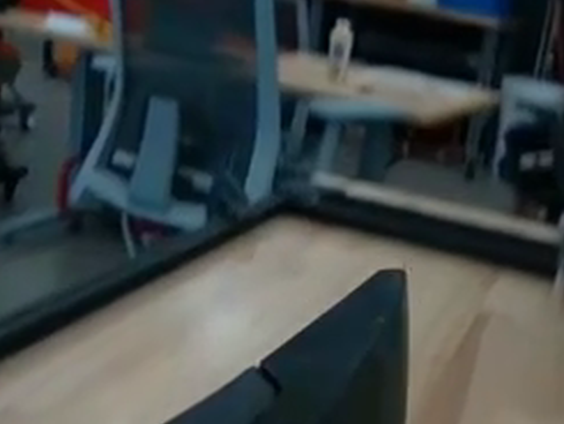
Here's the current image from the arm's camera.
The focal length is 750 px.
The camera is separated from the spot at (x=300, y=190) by 882 mm.
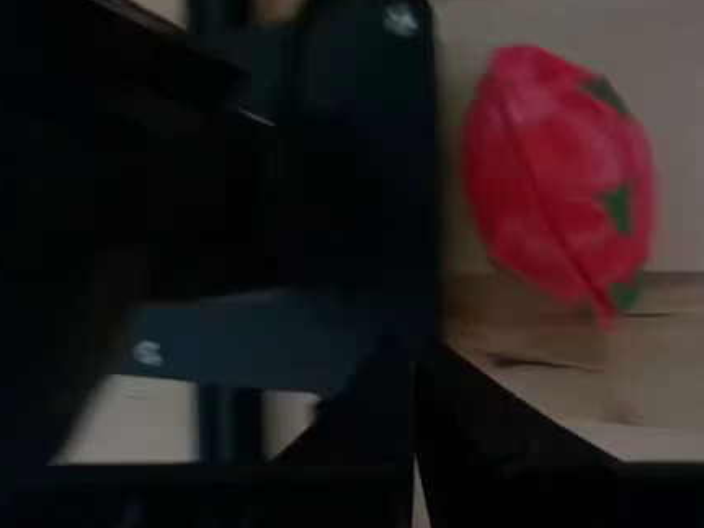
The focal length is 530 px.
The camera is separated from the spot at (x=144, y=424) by 227 mm.
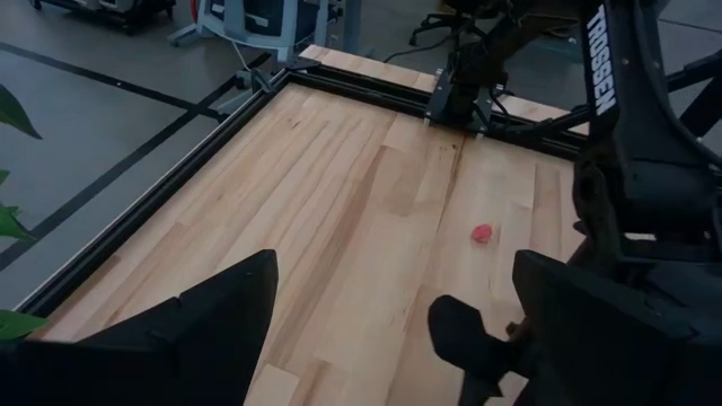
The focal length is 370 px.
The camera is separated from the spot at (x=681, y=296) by 200 mm.
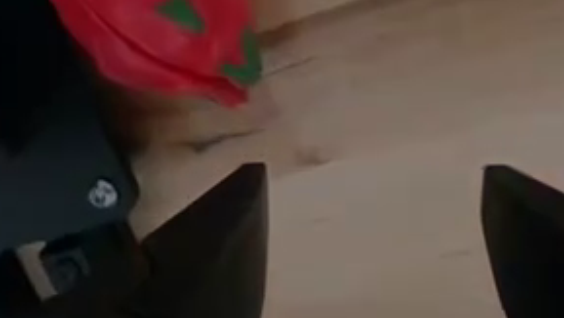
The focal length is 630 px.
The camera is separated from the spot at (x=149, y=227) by 233 mm.
